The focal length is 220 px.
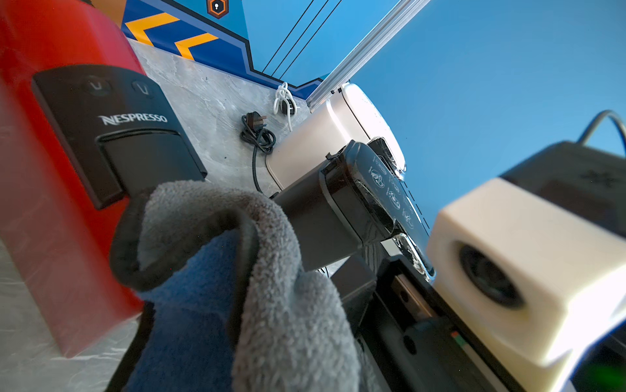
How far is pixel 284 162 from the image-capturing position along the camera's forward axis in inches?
18.75

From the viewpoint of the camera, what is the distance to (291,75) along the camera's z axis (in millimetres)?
707

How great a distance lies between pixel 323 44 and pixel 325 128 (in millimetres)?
391

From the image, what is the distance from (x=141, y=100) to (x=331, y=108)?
0.317 m

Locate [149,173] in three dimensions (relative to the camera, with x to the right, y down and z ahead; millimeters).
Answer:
(-85, -10, 119)

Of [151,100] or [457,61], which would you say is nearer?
[151,100]

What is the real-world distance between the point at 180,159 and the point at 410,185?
71.0 centimetres

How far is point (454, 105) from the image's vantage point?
2.038ft

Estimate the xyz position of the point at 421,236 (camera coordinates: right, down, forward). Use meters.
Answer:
(0.152, 0.055, 0.290)

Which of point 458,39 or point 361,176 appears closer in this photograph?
point 361,176

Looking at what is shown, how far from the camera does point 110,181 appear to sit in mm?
110

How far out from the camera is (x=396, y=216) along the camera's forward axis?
0.259 meters

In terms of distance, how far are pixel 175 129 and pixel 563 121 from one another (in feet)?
2.560

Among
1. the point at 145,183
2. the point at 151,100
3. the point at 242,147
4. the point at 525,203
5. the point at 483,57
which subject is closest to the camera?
the point at 525,203

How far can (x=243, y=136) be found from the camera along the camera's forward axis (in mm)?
478

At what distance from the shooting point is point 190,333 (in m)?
0.082

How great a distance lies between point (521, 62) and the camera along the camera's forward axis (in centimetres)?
53.4

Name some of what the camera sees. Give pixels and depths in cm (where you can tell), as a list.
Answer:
- black coffee machine [321, 209]: 27.6 cm
- cloth [287, 306]
- red coffee machine [44, 170]
